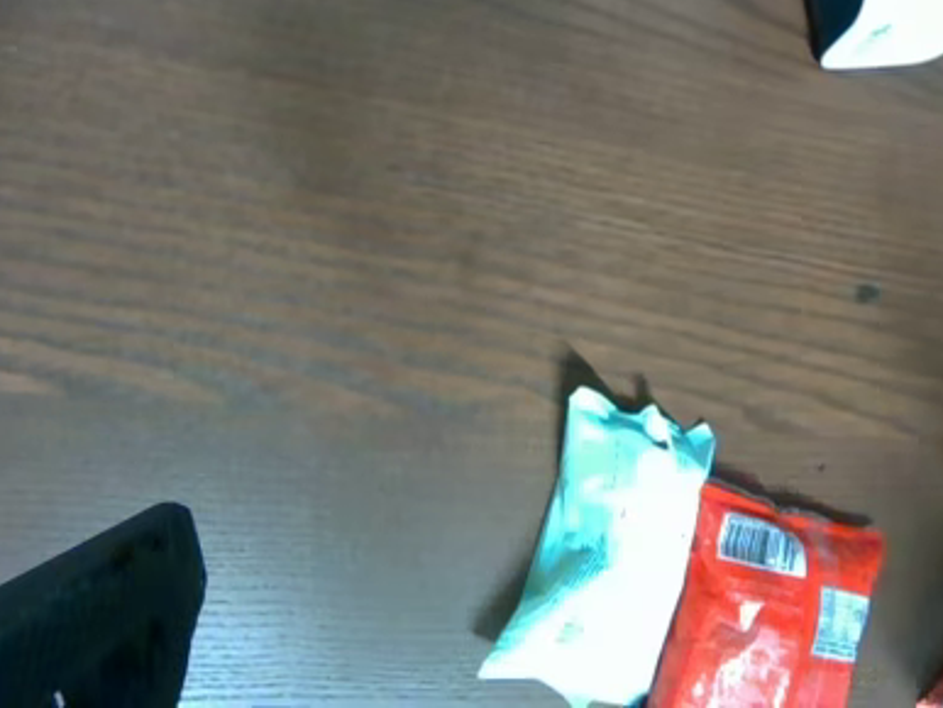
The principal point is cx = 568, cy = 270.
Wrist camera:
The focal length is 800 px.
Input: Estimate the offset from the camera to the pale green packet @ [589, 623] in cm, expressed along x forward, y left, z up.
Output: (33.6, -0.8, -15.1)
